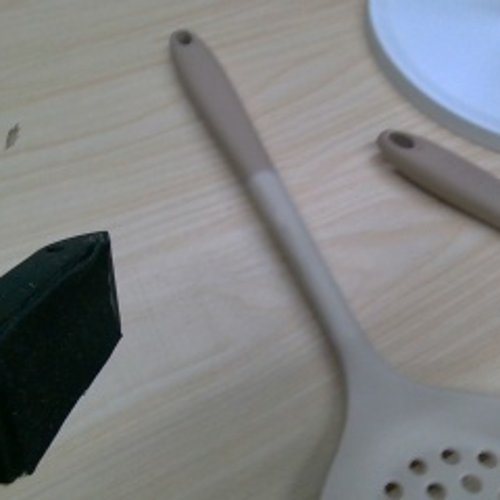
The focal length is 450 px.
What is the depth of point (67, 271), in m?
0.076
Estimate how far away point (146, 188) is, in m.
0.226
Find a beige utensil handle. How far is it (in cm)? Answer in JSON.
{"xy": [432, 165], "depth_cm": 22.5}
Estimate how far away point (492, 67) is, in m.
0.265
